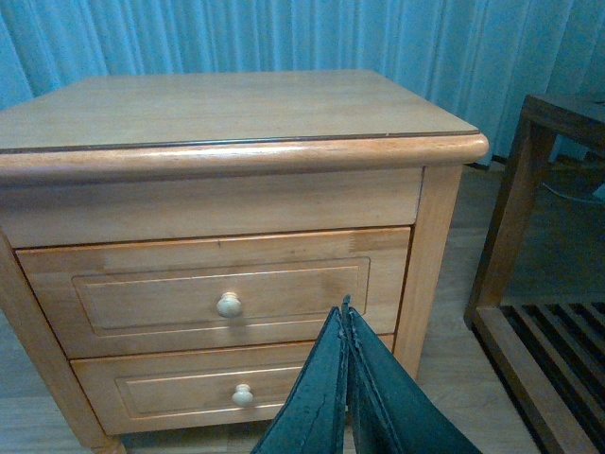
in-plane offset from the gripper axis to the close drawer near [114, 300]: Left: 7.8 inches and down: 7.0 inches.
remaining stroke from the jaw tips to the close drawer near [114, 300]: 8.4 inches.
